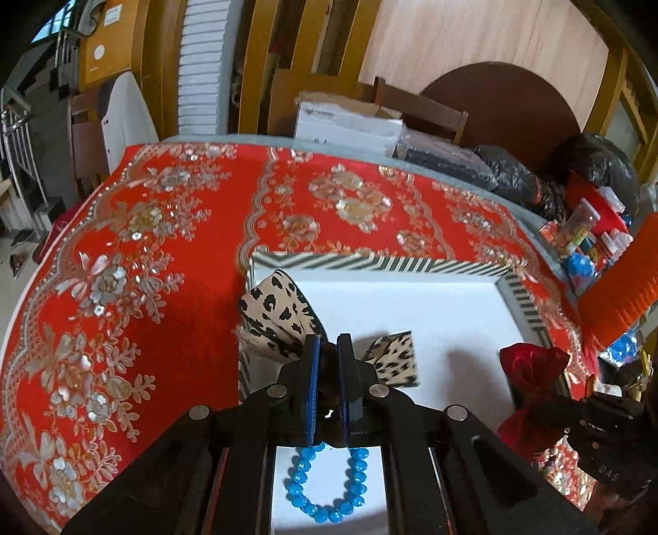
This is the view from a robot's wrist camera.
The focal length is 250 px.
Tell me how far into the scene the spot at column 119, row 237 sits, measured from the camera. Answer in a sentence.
The estimated depth of the spot at column 119, row 237 from the camera is 223 mm.
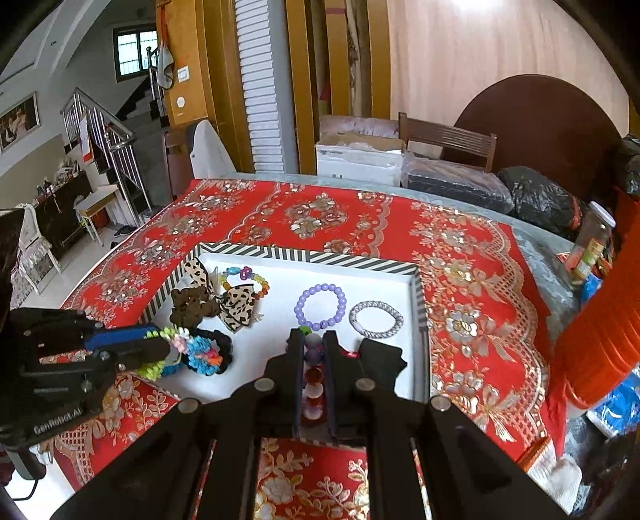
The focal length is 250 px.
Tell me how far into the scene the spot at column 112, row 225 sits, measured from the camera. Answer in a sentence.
The estimated depth of the spot at column 112, row 225 from the camera is 2333 mm.
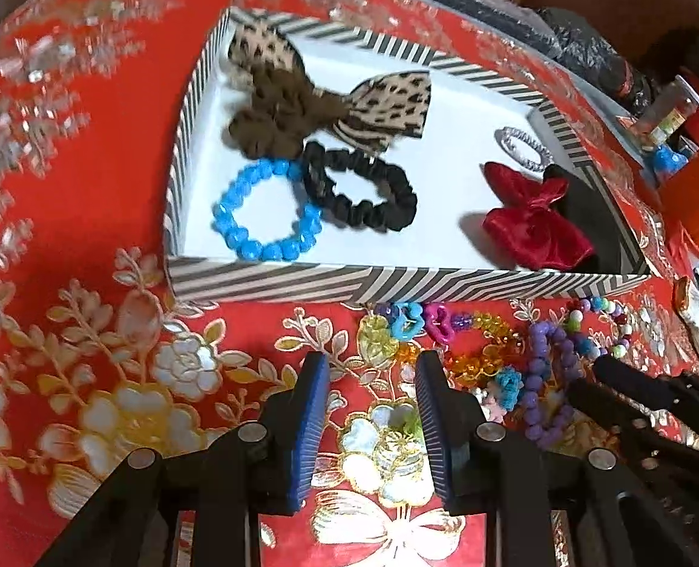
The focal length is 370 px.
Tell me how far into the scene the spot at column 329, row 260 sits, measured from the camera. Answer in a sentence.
The estimated depth of the spot at column 329, row 260 from the camera is 182 mm.
